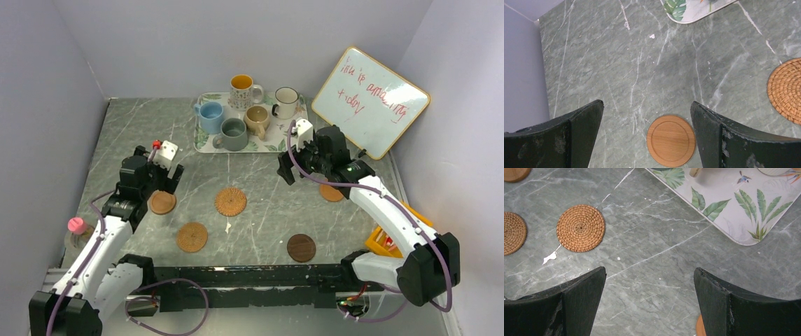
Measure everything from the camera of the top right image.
Taking depth into account, the wooden coaster seen at (671, 140) and the table seen at (609, 52) are 9.7 inches apart.
Taking depth into account, pixel (659, 156) and pixel (599, 83) are 8.3 inches apart.
Taking depth into account, pixel (568, 75) and pixel (692, 113) are 14.4 inches apart.
Taking depth into account, pixel (568, 7) and pixel (574, 80) are 9.5 inches apart.
Seen from the camera, the table seen at (609, 52) lies at a depth of 14.5 inches.
Seen from the camera, the wooden coaster seen at (671, 140) lies at a depth of 10.7 inches.
